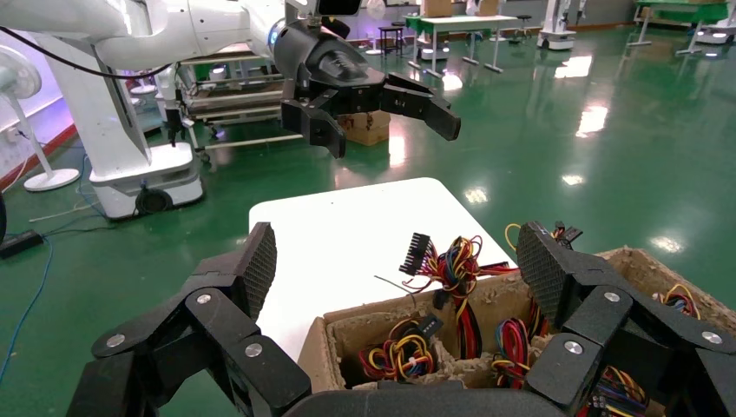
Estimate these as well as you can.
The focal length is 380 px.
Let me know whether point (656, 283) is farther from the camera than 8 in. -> Yes
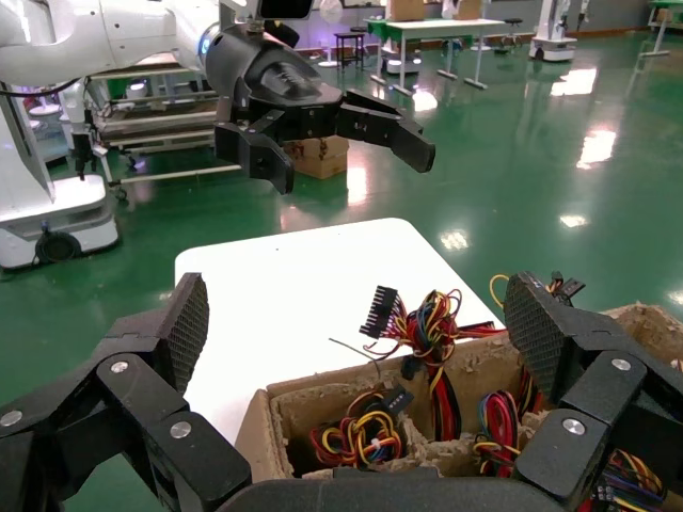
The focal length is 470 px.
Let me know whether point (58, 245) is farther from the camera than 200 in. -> No
